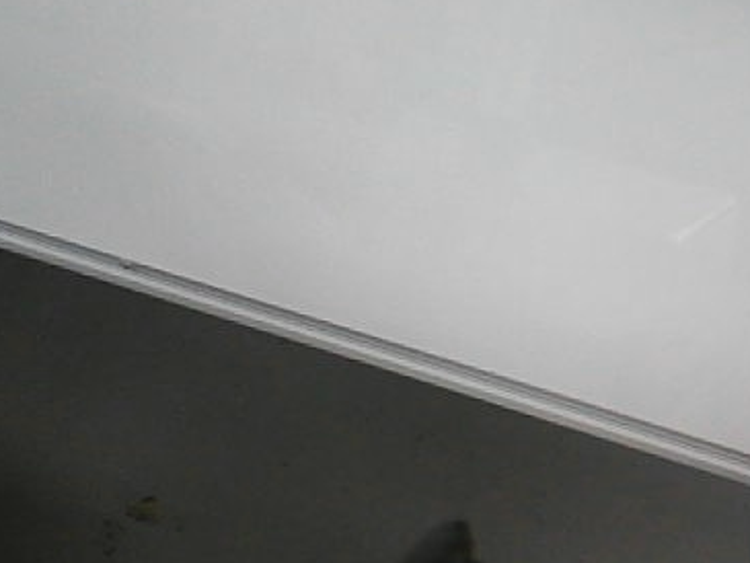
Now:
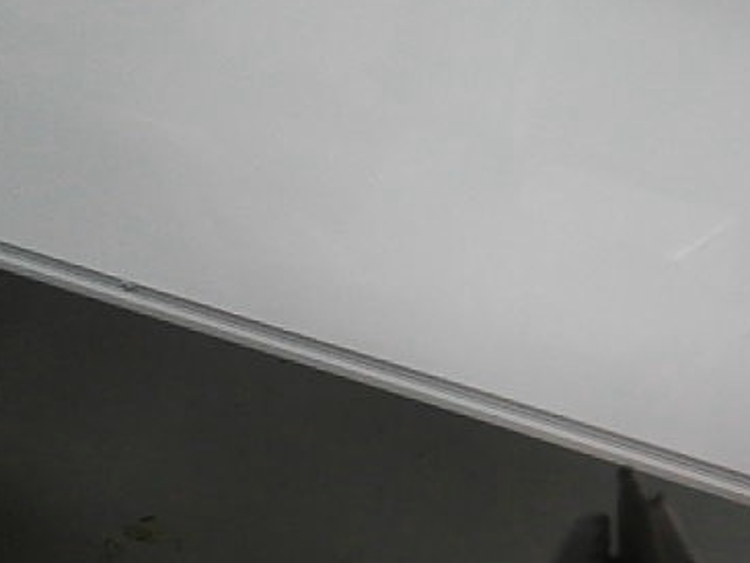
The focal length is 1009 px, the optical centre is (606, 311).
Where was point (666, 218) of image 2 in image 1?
[669, 197]
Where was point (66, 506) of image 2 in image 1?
[67, 487]
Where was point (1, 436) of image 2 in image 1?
[0, 417]
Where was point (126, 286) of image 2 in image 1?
[125, 266]
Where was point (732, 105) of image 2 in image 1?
[736, 82]
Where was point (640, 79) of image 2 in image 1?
[642, 55]
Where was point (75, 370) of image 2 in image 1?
[74, 351]
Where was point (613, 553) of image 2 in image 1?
on the gripper
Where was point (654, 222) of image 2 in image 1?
[656, 201]
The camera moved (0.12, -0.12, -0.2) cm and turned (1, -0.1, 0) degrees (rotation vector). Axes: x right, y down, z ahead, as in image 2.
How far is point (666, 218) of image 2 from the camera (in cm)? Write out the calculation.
In image 1: (669, 197)
Lens distortion: small
With the camera's turn undone = (669, 197) rotated by (-1, 0.1, 0) degrees = (671, 215)
Shift in x = 671 − 666 = 5 px, too small to triangulate
Depth ≈ 40.5 cm
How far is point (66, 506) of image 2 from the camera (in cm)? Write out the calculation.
In image 1: (67, 487)
Lens distortion: small
With the camera's turn undone = (67, 487) rotated by (-1, 0.1, 0) degrees = (68, 505)
Shift in x = 68 − 66 = 2 px, too small to triangulate
Depth ≈ 119.6 cm
